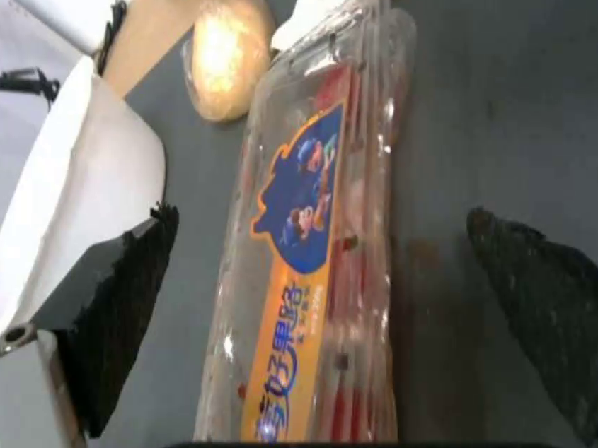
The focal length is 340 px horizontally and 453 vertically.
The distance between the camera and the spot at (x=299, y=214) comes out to 15.6 centimeters.
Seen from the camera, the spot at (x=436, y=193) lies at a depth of 15.5 centimeters.
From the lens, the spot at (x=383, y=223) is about 14.0 centimeters away.
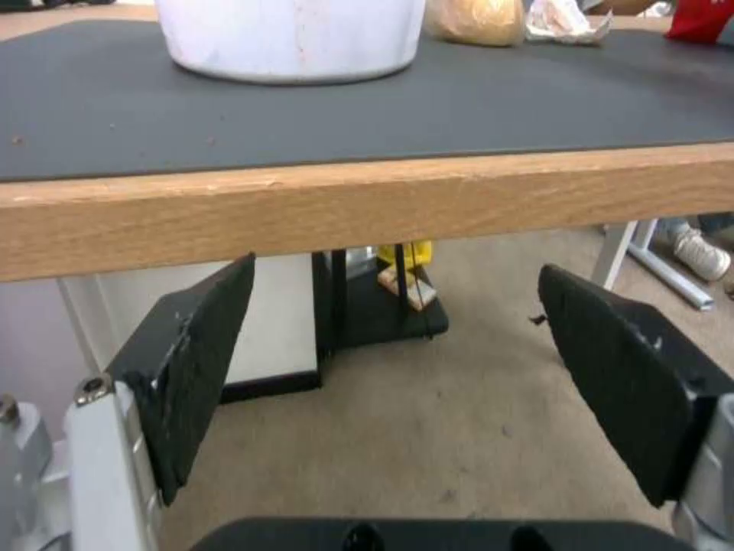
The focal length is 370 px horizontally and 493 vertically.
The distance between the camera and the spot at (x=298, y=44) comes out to 20.8 centimeters.
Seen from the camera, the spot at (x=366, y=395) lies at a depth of 107.3 centimeters.
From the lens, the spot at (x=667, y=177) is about 16.6 centimeters away.
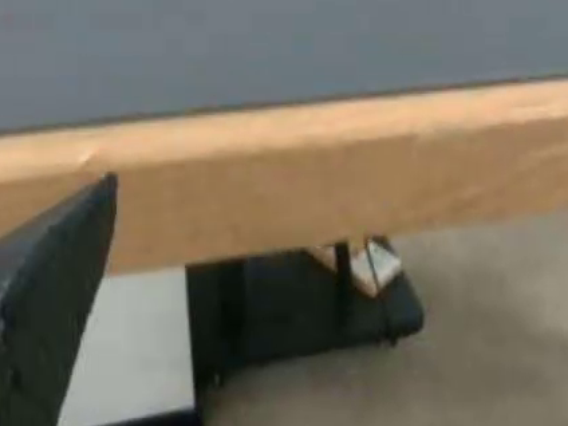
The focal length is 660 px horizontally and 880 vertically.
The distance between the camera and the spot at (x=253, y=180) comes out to 14.6 centimeters.
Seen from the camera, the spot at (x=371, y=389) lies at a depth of 116.0 centimeters.
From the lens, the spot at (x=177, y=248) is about 14.8 centimeters away.
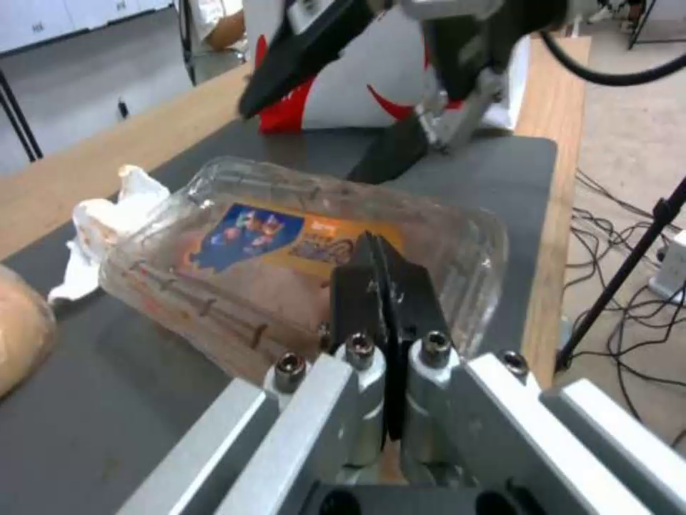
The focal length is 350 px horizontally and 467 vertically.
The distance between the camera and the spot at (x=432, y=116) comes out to 19.5 centimeters.
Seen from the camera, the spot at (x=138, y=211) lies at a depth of 27.4 centimeters.
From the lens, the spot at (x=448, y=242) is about 16.5 centimeters away.
